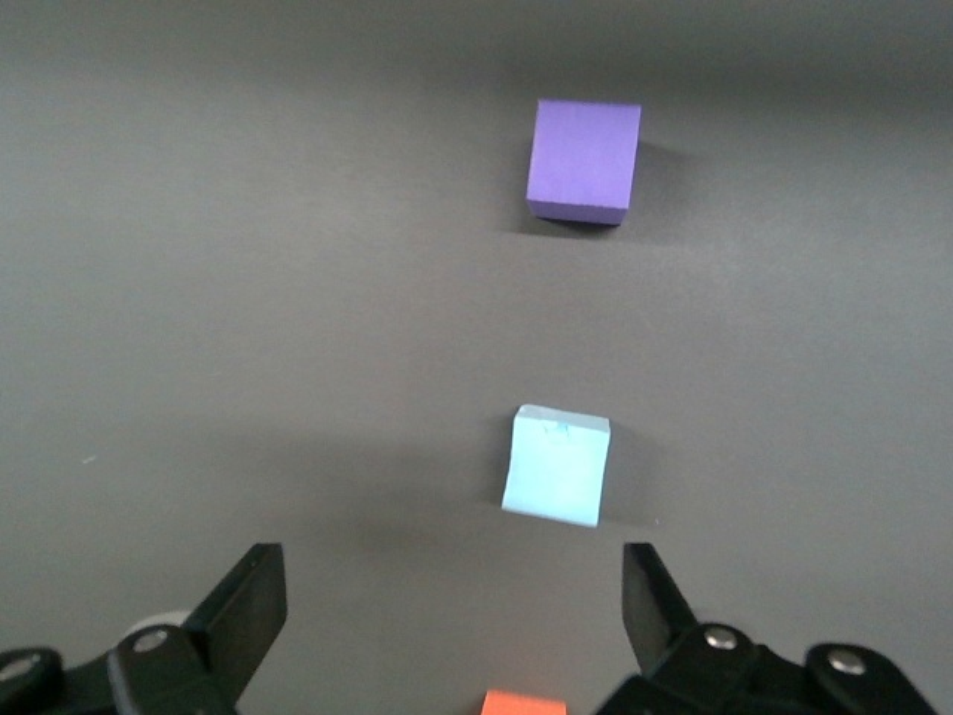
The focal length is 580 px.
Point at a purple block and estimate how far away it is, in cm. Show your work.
Position in the image: (582, 161)
Edge pixels: (531, 156), (635, 166)
Apparent size = sqrt((635 - 531)**2 + (166 - 156)**2) = 104 px
True size ~ 6.2 cm
Depth = focal length * true size / apparent size = 580 * 6.2 / 104 = 34.6 cm
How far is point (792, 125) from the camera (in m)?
0.376
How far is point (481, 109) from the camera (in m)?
0.411
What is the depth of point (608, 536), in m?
0.412
